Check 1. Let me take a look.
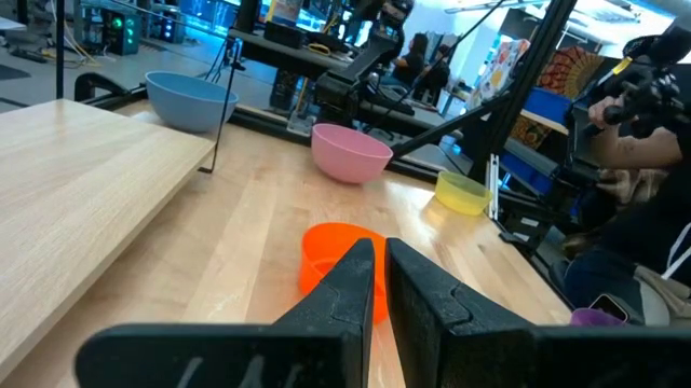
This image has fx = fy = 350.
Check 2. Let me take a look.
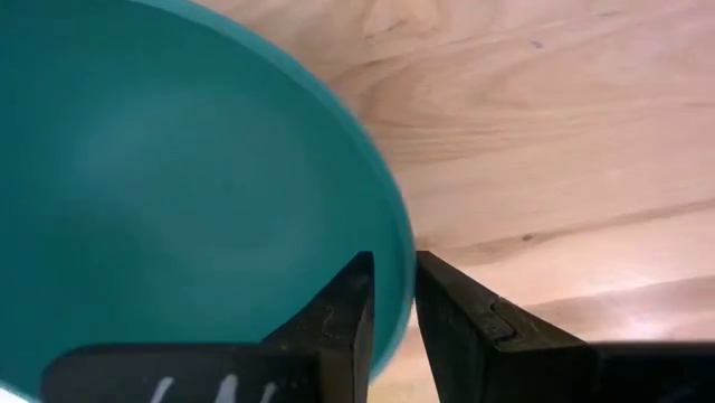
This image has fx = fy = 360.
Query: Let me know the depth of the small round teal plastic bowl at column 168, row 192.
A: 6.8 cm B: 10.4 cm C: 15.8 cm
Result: C: 15.8 cm
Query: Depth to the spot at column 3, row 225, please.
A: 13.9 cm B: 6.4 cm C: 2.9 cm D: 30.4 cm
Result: A: 13.9 cm
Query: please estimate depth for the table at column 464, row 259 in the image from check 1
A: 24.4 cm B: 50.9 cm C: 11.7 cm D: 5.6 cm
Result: B: 50.9 cm
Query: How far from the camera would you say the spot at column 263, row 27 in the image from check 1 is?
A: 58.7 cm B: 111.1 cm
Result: B: 111.1 cm
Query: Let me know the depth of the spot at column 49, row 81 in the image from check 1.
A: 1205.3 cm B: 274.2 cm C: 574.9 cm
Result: B: 274.2 cm
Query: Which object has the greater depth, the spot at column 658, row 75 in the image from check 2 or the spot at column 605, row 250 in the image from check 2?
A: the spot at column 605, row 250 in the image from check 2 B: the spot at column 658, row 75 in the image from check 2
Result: A: the spot at column 605, row 250 in the image from check 2
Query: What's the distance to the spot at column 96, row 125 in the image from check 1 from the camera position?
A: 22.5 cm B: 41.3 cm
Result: B: 41.3 cm
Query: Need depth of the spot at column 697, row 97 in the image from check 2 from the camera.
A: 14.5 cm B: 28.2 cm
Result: A: 14.5 cm
